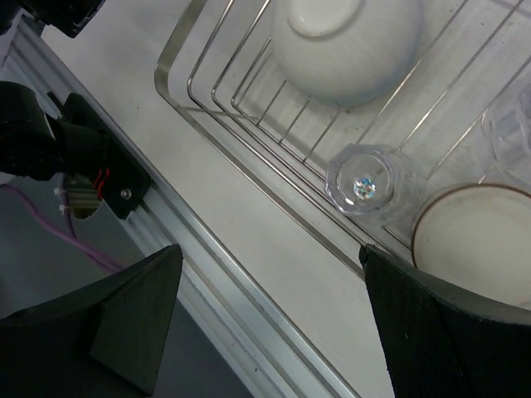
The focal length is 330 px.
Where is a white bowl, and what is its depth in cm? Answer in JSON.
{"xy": [343, 51], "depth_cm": 22.0}
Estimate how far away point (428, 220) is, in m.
0.171
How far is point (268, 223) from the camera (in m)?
0.334
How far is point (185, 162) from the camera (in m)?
0.382
